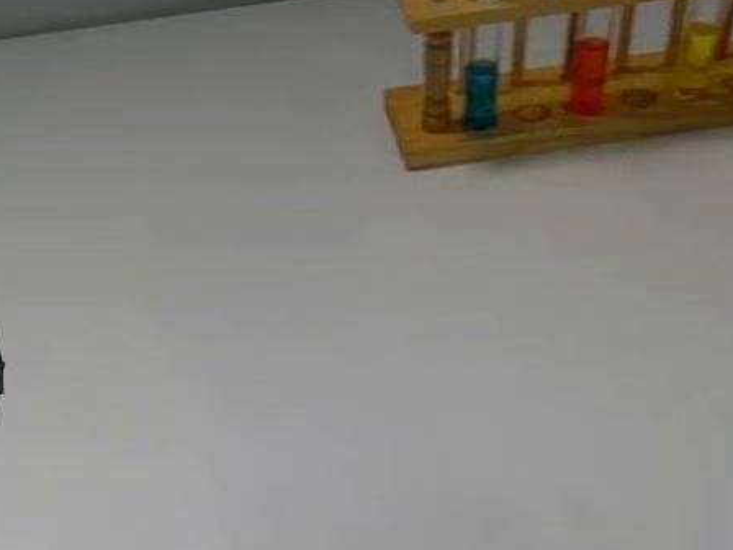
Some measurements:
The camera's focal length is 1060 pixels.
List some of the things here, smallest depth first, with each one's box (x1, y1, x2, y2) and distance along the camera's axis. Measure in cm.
1. test tube: [463, 25, 506, 131], 54.5 cm
2. test tube: [566, 8, 615, 116], 54.9 cm
3. test tube: [684, 20, 718, 83], 57.3 cm

